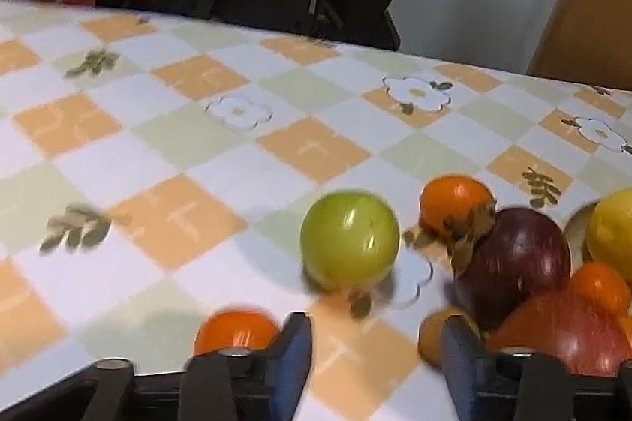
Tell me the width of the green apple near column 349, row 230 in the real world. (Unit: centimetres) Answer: 5 centimetres
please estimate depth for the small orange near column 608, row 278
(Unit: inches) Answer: 11 inches
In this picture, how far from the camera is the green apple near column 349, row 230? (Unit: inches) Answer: 10 inches
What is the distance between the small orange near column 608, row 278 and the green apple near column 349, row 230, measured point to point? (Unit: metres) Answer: 0.14 metres
